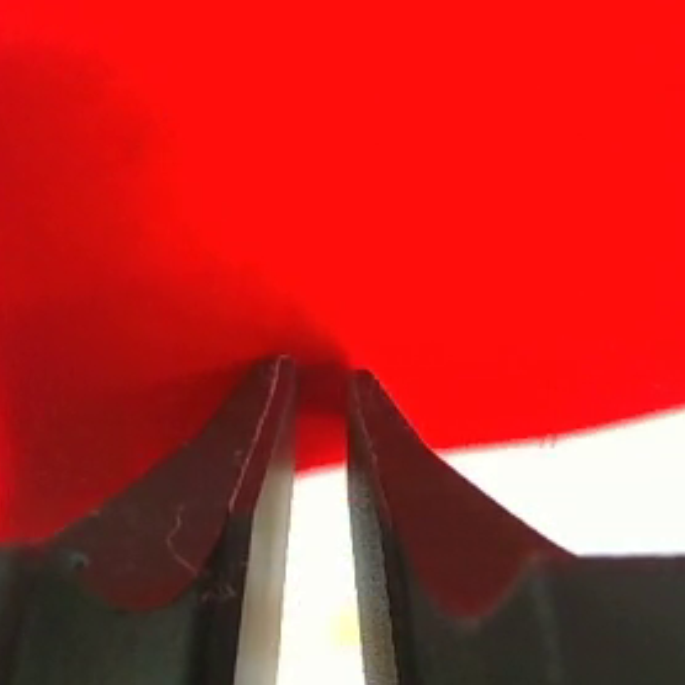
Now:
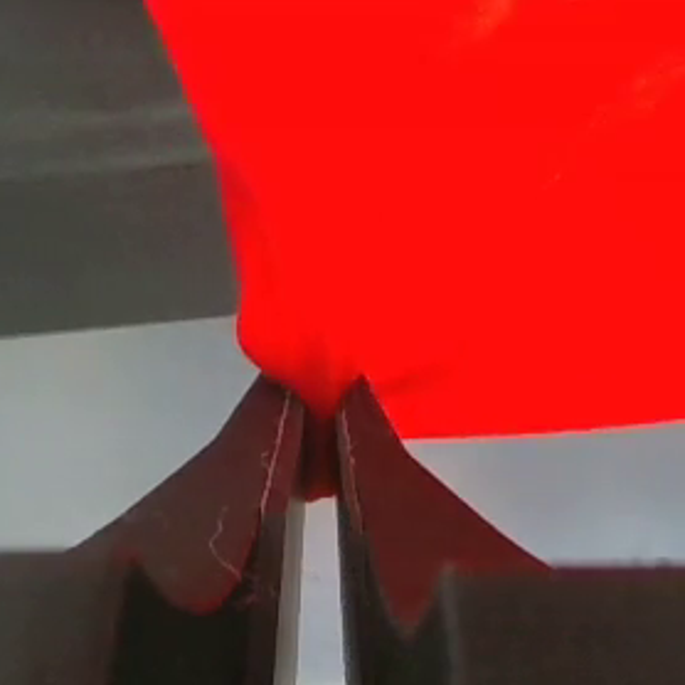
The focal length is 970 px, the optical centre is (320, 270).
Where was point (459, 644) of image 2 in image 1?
on the gripper
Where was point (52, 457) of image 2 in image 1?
out of view
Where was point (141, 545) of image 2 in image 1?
on the gripper
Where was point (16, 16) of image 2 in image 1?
out of view
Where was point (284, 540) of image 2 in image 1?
on the gripper
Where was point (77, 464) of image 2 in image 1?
out of view
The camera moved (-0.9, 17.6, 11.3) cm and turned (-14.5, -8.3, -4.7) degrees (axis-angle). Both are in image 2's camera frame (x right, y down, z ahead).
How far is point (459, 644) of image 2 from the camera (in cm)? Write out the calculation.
Same point in image 1: it moves with the camera, so can't triangulate
Depth ≈ 3.1 cm
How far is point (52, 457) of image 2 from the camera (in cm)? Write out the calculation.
Same point in image 1: out of view, so can't triangulate
Depth ≈ 31.6 cm
